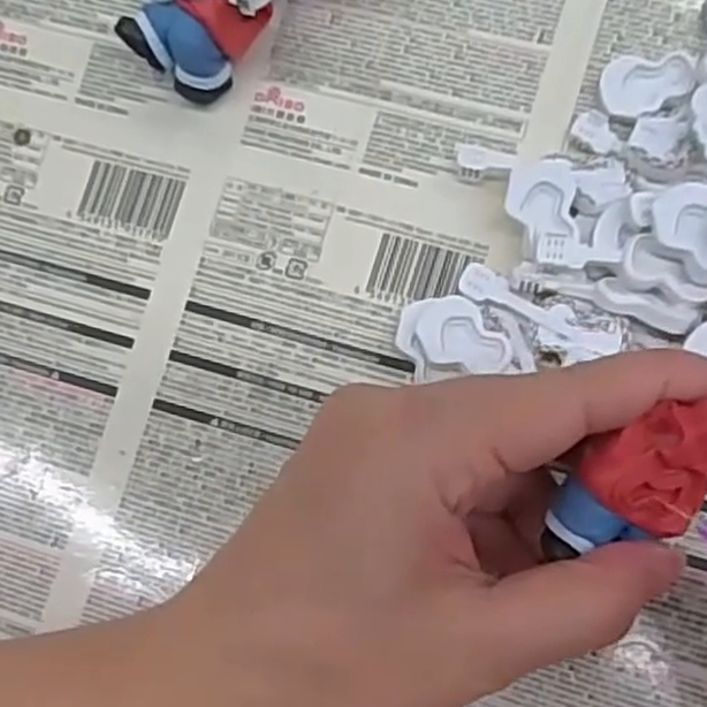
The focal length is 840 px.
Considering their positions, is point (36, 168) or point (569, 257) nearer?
point (569, 257)

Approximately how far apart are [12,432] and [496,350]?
0.147 meters

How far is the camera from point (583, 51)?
0.915ft

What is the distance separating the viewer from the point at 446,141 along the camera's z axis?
0.900ft

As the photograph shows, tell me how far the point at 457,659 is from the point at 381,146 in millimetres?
165

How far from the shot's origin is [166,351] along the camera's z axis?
0.259 meters

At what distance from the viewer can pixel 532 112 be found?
27.4 cm

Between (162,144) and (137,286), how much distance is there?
0.047 meters

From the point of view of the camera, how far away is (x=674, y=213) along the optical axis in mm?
239

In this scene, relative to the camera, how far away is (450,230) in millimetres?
265

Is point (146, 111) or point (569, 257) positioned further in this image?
point (146, 111)

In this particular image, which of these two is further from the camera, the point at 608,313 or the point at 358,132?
the point at 358,132

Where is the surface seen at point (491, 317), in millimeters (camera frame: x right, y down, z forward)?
(39, -9, 250)

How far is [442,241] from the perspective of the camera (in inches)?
10.39

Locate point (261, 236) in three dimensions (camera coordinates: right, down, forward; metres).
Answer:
(-0.028, -0.033, 0.267)

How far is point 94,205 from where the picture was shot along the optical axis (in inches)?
10.84

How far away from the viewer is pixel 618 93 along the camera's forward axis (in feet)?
0.882

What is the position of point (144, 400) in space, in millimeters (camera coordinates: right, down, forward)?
(-64, 15, 255)

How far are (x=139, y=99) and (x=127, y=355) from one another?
0.084m

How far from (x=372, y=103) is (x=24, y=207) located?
4.48 inches

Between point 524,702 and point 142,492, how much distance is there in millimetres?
127
